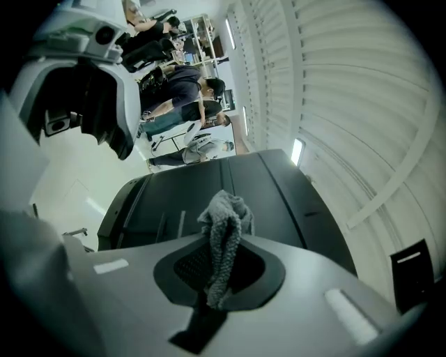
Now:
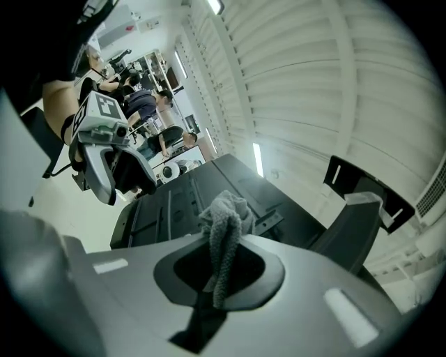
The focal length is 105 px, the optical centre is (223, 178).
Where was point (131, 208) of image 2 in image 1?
[130, 191]
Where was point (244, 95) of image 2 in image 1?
[298, 81]
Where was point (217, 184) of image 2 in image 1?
[268, 207]
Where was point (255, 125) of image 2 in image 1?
[301, 119]
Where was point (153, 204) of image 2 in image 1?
[159, 197]
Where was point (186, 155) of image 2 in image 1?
[216, 131]
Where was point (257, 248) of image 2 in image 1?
on the gripper
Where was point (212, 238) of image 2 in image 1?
on the gripper
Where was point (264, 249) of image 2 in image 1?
on the gripper
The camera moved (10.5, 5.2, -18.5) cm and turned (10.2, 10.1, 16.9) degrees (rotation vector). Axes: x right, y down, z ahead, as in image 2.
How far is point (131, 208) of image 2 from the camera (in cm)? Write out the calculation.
In image 1: (130, 191)
Lens distortion: too large to triangulate
Estimated depth ≈ 42.5 cm
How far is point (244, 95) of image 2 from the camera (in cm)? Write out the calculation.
In image 1: (298, 81)
Lens distortion: too large to triangulate
Estimated depth ≈ 172.6 cm
